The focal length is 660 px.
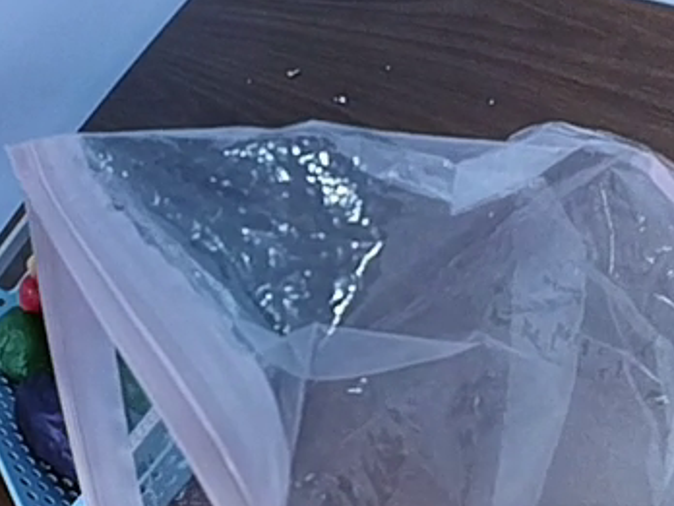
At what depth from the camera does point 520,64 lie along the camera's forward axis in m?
0.474

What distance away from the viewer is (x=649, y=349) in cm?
29.0

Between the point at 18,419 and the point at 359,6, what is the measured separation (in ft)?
1.568

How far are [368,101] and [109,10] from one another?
1.473 ft

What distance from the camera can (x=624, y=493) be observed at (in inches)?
10.65

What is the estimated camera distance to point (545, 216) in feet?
1.021

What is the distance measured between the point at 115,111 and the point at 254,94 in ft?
0.740

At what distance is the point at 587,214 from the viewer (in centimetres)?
31.3

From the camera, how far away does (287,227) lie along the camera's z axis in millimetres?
292

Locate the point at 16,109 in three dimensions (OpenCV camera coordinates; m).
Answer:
(-0.401, -0.180, 0.745)

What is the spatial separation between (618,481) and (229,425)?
24.4cm

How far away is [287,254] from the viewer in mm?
289

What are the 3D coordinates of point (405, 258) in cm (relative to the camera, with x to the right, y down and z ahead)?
(3.1, 0.3, 29.7)

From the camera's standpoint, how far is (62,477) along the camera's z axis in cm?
45.3

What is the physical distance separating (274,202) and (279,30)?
41.2cm

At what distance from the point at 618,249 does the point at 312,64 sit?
0.370 meters

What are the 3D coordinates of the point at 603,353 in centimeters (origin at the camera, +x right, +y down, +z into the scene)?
(12.6, 4.8, 29.2)

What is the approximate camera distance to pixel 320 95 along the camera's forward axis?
564 mm
